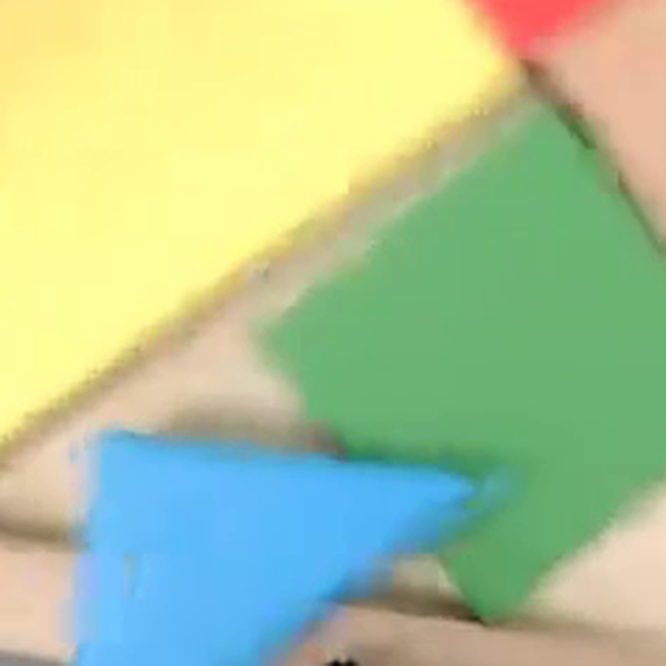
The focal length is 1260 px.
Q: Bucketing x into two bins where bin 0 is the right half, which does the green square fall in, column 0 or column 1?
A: column 0
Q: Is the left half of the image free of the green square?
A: yes
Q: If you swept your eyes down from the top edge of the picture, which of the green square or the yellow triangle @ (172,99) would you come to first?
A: the yellow triangle
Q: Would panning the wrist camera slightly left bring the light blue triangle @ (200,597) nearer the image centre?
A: yes
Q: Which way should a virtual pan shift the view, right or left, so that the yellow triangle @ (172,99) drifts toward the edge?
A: right
